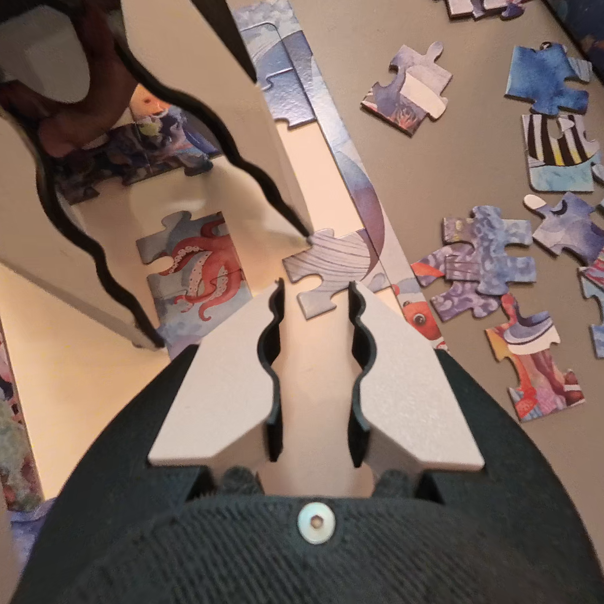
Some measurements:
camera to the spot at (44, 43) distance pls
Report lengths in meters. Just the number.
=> 0.105
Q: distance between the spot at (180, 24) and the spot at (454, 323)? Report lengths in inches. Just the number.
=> 6.3
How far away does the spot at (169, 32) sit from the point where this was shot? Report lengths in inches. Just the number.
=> 3.9
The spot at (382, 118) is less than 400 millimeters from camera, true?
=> Yes.
